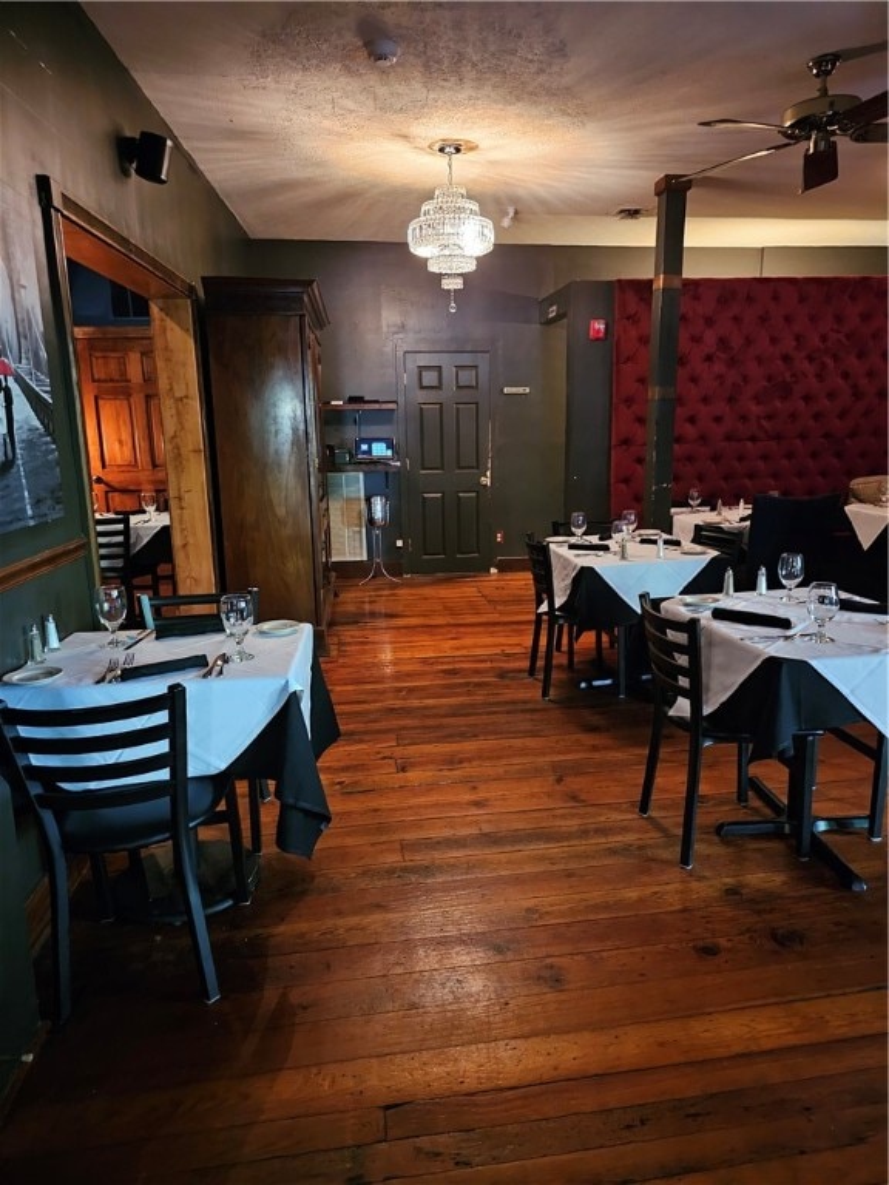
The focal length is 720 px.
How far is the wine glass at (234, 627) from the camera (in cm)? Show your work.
Edges: (236, 592), (236, 661)
Actual size: about 23.1 cm
Apparent size = 661 - 592 = 69 px
Depth = focal length * actual size / apparent size = 720 * 23.1 / 69 = 241.0 cm
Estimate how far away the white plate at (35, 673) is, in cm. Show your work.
Edges: (3, 676), (61, 672)
Actual size: about 17.3 cm
Apparent size = sqrt((61 - 3)^2 + (676 - 672)^2) = 58 px
Depth = focal length * actual size / apparent size = 720 * 17.3 / 58 = 214.8 cm
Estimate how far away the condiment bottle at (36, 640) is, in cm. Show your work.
Edges: (33, 623), (37, 663)
Actual size: about 12.5 cm
Apparent size = sqrt((37 - 33)^2 + (663 - 623)^2) = 40 px
Depth = focal length * actual size / apparent size = 720 * 12.5 / 40 = 225.0 cm
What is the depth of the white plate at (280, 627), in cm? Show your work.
Edges: (255, 630), (298, 627)
Actual size: about 15.3 cm
Apparent size = sqrt((298 - 255)^2 + (630 - 627)^2) = 43 px
Depth = focal length * actual size / apparent size = 720 * 15.3 / 43 = 256.2 cm
